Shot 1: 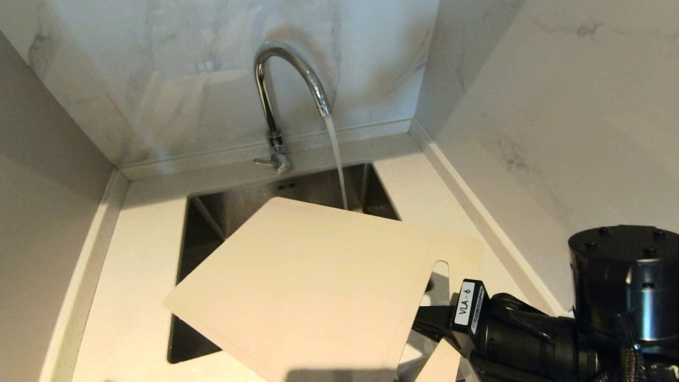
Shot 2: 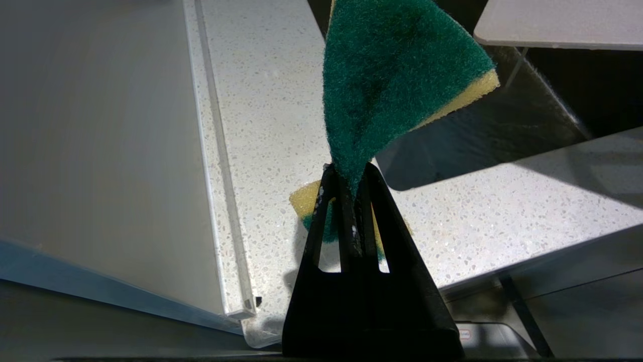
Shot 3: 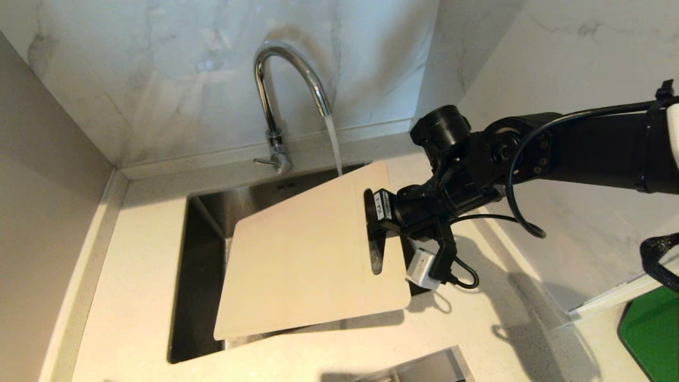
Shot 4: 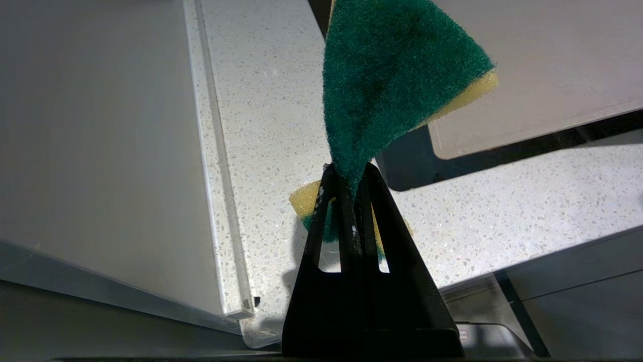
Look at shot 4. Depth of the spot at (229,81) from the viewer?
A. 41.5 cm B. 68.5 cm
A. 41.5 cm
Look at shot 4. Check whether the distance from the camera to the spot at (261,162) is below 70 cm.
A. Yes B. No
A. Yes
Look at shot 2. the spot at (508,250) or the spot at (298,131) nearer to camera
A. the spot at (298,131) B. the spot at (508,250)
B. the spot at (508,250)
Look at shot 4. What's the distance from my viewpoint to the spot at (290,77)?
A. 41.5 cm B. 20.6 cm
A. 41.5 cm
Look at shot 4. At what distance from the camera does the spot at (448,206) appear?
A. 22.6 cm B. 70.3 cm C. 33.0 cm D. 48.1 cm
C. 33.0 cm
